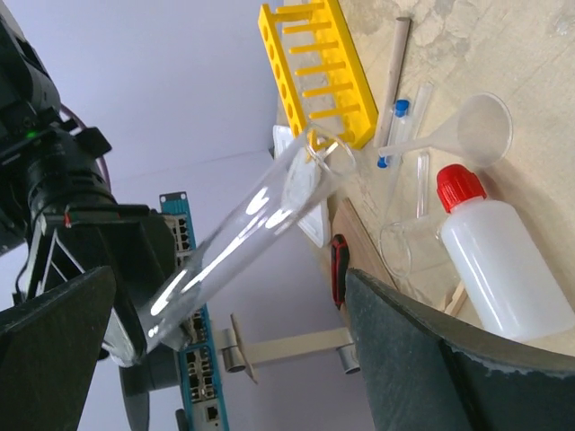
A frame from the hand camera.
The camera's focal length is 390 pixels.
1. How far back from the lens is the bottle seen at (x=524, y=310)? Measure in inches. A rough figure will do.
11 inches or so.
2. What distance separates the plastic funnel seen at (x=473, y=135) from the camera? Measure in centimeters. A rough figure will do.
About 35 centimeters from the camera.
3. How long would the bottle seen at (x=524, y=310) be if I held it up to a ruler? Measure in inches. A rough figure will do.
Around 6 inches long.
